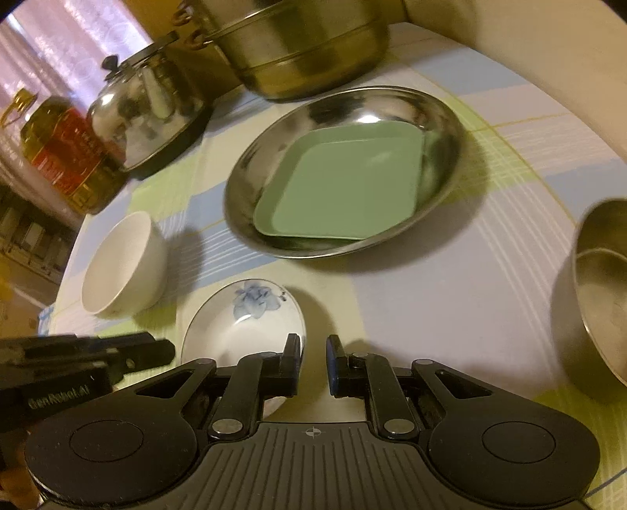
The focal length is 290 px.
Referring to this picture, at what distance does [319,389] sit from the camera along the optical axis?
17.4 centimetres

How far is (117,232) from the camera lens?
297 millimetres

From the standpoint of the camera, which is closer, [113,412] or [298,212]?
[113,412]

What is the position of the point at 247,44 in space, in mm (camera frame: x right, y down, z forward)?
(-88, -305, 299)

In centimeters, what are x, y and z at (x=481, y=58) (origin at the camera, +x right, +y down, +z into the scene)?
(24.3, -30.8, 28.7)

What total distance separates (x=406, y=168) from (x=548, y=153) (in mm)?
142

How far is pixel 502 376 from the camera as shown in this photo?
13.4cm

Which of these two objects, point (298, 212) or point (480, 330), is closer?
point (480, 330)

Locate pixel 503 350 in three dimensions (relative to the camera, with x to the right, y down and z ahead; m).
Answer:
(0.111, 0.046, 0.141)

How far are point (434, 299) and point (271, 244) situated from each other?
12.3 cm

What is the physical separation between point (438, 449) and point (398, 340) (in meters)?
0.127

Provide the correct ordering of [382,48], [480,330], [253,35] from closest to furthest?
[480,330] → [253,35] → [382,48]

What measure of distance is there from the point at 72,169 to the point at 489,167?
68.4 cm

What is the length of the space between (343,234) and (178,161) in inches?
15.27

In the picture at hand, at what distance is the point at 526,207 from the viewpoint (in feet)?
0.570

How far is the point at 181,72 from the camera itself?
412mm

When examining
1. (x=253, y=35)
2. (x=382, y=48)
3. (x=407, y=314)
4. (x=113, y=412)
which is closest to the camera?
(x=113, y=412)

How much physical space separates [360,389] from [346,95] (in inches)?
11.38

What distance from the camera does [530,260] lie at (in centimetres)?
15.7

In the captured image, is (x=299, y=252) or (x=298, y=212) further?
(x=298, y=212)

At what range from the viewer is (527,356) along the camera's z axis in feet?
0.433

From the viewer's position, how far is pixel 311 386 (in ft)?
0.583

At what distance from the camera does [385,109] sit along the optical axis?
0.250 metres
